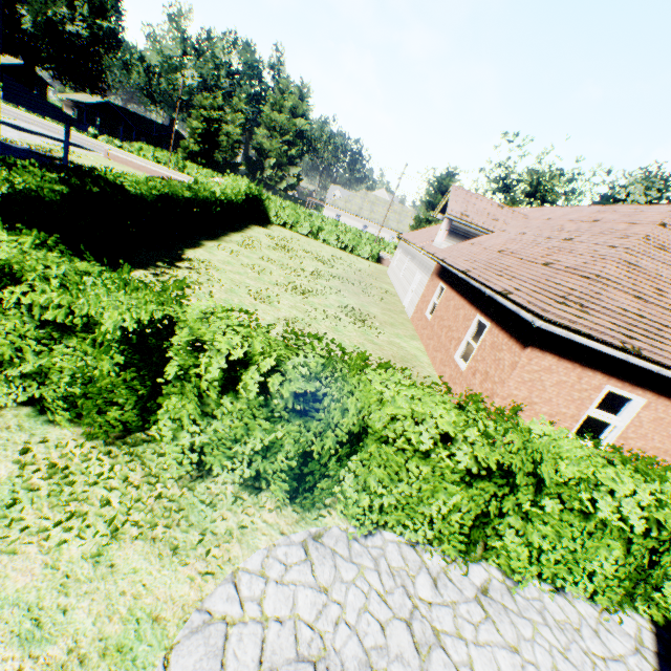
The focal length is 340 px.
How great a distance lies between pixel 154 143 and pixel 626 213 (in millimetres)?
73498

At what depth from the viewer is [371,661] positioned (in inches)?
138

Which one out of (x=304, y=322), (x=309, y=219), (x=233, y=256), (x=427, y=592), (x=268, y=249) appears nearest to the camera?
(x=427, y=592)

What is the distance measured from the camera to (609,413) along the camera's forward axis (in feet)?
49.9

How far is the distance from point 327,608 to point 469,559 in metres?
2.21

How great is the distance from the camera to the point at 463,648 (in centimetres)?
394

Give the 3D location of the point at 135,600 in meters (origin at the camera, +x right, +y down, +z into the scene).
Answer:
(-1.95, 2.58, 3.27)

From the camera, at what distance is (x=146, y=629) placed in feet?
10.2

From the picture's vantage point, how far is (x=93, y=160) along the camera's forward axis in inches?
1146

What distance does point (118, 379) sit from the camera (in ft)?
13.9

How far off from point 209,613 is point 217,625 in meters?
0.14

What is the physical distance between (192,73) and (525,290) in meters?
85.0

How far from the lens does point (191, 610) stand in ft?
11.0

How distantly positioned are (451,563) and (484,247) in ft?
42.2

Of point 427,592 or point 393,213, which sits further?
point 393,213

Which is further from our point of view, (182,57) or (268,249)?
(182,57)

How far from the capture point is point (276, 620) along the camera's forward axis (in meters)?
3.53

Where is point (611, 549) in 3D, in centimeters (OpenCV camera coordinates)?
(387, 300, 470)

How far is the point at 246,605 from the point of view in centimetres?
355

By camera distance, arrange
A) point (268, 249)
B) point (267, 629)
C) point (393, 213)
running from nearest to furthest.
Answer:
point (267, 629)
point (268, 249)
point (393, 213)

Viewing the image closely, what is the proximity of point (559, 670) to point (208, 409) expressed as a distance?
5.41m

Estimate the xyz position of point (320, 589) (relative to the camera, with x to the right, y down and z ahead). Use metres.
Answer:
(-0.18, 3.00, 3.96)
